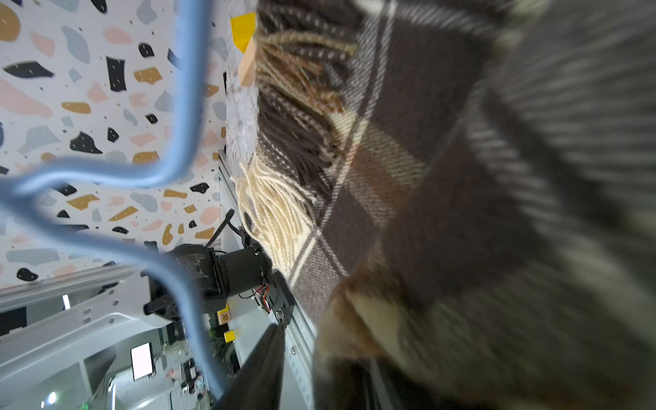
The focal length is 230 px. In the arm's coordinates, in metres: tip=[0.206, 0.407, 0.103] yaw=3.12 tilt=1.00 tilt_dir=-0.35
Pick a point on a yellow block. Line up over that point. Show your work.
Yellow block: at (242, 23)
Where the gripper would land: (398, 297)
Gap right in the picture: about -0.259 m
Gap up in the picture: about 0.221 m
Picture right, in the arm's axes = (cos(yaw), sin(yaw)) = (cos(3.12), sin(3.12)) = (-1.000, 0.022)
Picture up, in the arm's axes = (-sin(yaw), cos(yaw)) = (-0.022, -1.000)
Move = gap right * picture right + gap up * picture up = -0.259 * (-1.000, 0.022) + 0.221 * (-0.022, -1.000) = (0.254, -0.227) m
New position = tip + move = (0.206, 0.407) + (0.254, -0.227) = (0.460, 0.180) m
Length of the move = sqrt(0.254^2 + (-0.227)^2) = 0.341 m
Lined up to begin with (within 0.02 m)? 0.341 >= 0.02, so no
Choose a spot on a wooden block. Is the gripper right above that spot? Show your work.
Wooden block: at (247, 64)
Where the gripper would land: (398, 297)
Gap right in the picture: about -0.266 m
Gap up in the picture: about 0.179 m
Picture right, in the arm's axes = (cos(yaw), sin(yaw)) = (cos(3.12), sin(3.12)) = (-1.000, 0.022)
Picture up, in the arm's axes = (-sin(yaw), cos(yaw)) = (-0.022, -1.000)
Move = gap right * picture right + gap up * picture up = -0.266 * (-1.000, 0.022) + 0.179 * (-0.022, -1.000) = (0.262, -0.185) m
New position = tip + move = (0.206, 0.407) + (0.262, -0.185) = (0.468, 0.222) m
Length of the move = sqrt(0.262^2 + (-0.185)^2) = 0.321 m
Lined up (within 0.02 m)? 0.321 >= 0.02, so no
